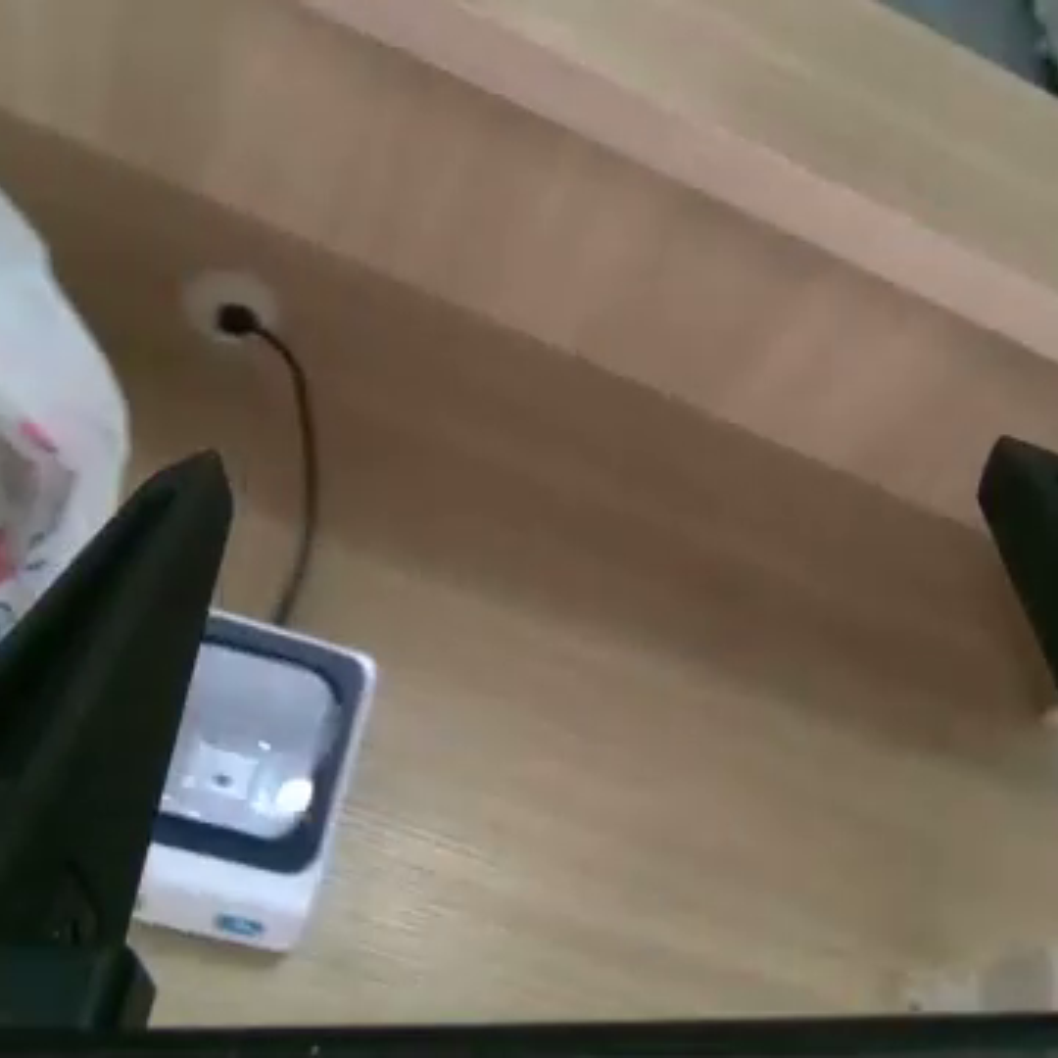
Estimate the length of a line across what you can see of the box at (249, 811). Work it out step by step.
Real size ≈ 12.4 cm
Edge pixels: (216, 935), (296, 637)
Size in the image = √((296 − 216)² + (935 − 637)²) = 309 px
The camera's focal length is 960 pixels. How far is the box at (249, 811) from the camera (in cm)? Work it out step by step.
Distance = focal length × real size ÷ size in the image = 960 × 12.4 ÷ 309 = 38.5 cm
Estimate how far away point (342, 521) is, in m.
0.524
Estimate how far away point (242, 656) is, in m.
0.402
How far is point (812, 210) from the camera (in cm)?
36.2
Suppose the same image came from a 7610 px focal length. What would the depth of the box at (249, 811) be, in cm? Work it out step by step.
Distance = focal length × real size ÷ size in the image = 7610 × 12.4 ÷ 309 = 305.4 cm
